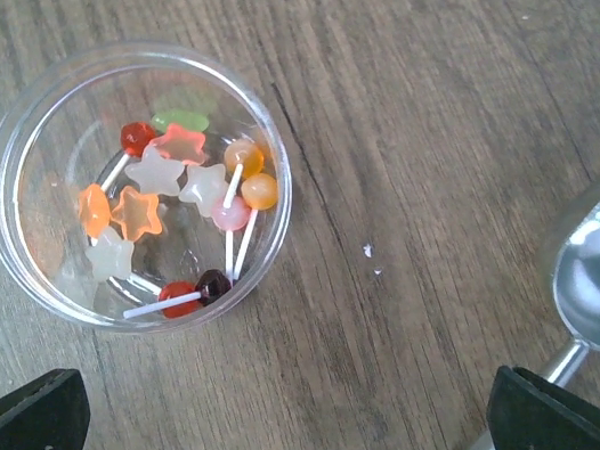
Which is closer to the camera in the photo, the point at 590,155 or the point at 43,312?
the point at 43,312

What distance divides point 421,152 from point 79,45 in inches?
6.09

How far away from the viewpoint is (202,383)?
0.559 ft

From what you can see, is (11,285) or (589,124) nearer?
(11,285)

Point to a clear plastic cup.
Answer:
(33, 252)

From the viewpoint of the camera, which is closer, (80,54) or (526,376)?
(526,376)

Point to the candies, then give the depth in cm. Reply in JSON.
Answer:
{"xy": [163, 189], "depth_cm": 17.0}

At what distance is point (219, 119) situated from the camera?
0.187 meters

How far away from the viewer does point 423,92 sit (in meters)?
0.195

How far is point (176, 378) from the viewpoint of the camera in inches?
6.69

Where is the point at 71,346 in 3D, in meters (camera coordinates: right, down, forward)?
(-0.090, 0.048, 0.169)

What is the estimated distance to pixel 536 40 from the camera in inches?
7.99

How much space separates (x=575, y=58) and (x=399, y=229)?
11.2cm

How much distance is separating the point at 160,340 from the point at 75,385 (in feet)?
0.278

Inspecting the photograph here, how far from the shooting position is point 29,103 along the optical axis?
18.0 centimetres

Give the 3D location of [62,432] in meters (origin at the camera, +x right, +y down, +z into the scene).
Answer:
(-0.046, 0.040, 0.083)

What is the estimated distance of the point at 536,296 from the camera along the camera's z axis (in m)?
0.184

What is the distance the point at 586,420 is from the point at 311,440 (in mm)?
120

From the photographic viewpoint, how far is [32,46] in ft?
0.617
